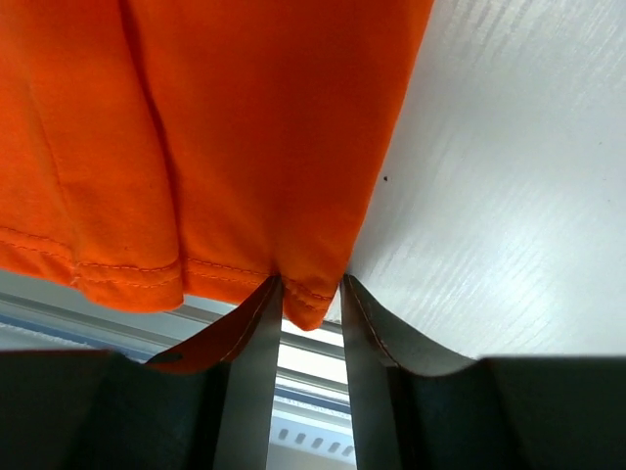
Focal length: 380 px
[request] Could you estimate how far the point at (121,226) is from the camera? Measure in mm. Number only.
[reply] 131
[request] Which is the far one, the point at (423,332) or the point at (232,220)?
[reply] point at (423,332)
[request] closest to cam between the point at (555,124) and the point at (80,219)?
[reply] point at (555,124)
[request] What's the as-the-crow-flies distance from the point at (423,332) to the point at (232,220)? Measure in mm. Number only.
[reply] 102
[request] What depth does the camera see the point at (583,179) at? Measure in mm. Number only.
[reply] 122
